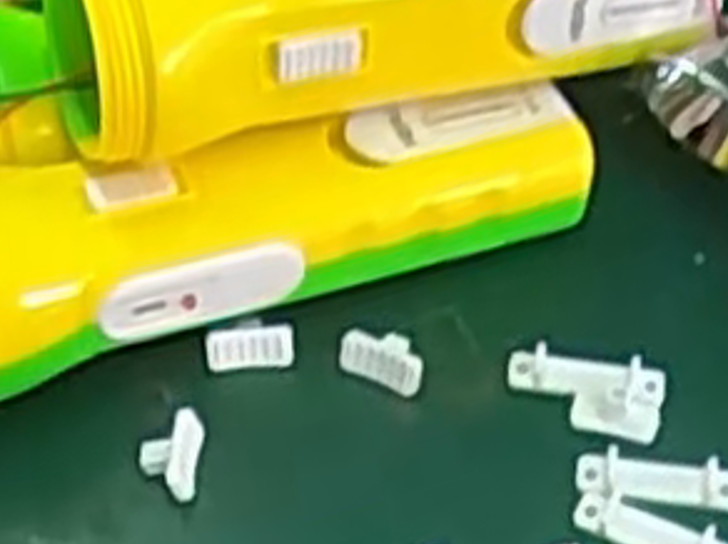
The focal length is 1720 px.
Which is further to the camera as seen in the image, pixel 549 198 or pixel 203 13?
pixel 549 198

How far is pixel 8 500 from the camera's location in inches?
15.27

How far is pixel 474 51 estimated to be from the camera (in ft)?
1.335

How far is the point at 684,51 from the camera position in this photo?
428 mm

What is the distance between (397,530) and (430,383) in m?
0.043

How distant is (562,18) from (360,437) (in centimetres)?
11.1

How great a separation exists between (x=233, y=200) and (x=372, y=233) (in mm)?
34

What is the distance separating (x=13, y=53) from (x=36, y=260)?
0.059m

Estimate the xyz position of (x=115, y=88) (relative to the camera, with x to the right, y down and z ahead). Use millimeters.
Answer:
(-55, -40, 384)

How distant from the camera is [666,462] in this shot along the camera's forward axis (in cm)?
39.0

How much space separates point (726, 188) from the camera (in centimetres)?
43.9

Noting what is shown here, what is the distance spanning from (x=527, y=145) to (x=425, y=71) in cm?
3.3

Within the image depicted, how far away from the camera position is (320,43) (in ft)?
1.263

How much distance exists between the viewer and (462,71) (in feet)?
1.348

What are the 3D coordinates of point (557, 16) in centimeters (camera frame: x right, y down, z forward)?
(4.6, -6.1, 40.9)

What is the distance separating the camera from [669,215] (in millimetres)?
439

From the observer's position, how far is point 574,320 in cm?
41.6

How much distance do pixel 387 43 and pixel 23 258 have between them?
95 mm

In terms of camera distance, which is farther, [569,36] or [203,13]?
[569,36]

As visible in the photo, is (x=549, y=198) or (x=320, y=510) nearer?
(x=320, y=510)

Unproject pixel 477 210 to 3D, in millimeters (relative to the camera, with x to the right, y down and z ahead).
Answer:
(27, -15, 412)
